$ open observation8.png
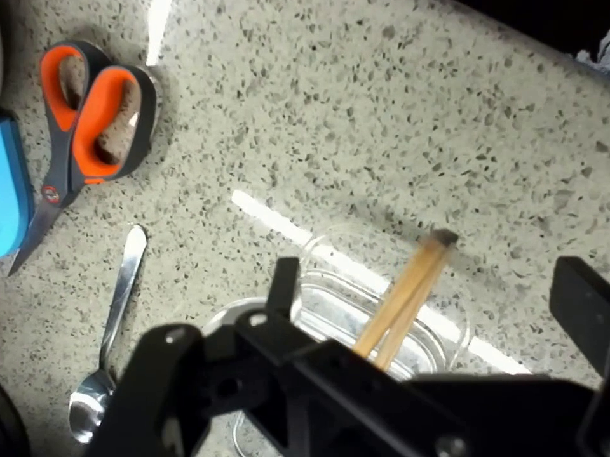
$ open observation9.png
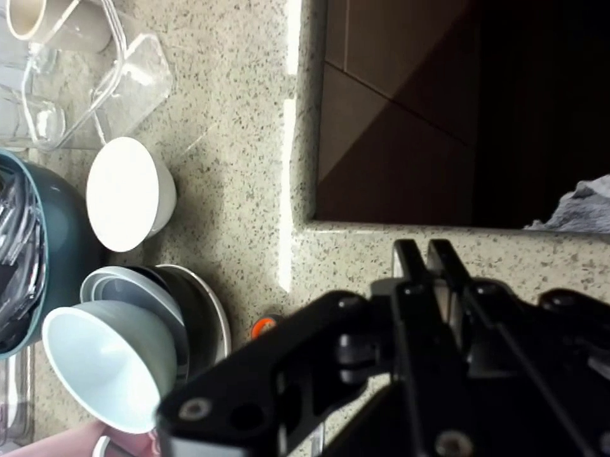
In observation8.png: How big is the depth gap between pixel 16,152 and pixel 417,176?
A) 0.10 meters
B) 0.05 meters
A)
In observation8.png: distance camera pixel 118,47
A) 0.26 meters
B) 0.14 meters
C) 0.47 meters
A)
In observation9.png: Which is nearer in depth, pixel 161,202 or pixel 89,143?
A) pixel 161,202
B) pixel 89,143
A)
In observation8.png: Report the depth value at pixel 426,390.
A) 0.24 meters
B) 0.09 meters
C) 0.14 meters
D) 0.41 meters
B)
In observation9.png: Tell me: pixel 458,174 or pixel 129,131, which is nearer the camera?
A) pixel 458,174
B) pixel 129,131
B)
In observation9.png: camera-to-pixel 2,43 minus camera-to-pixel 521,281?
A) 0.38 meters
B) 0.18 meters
A)
